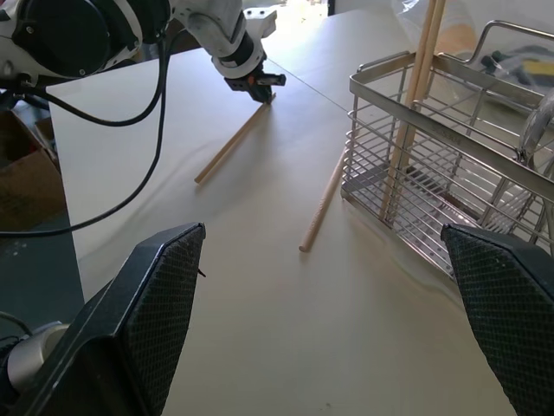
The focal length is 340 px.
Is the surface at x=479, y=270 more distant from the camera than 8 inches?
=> No.
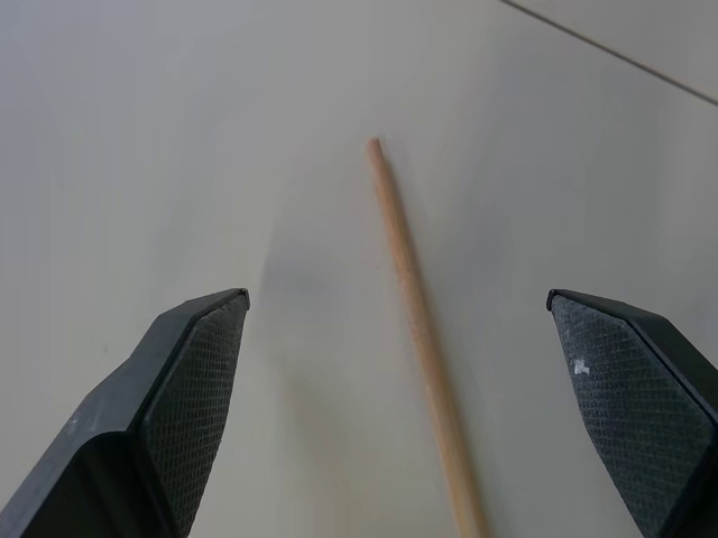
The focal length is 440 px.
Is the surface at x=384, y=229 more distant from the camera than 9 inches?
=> No.
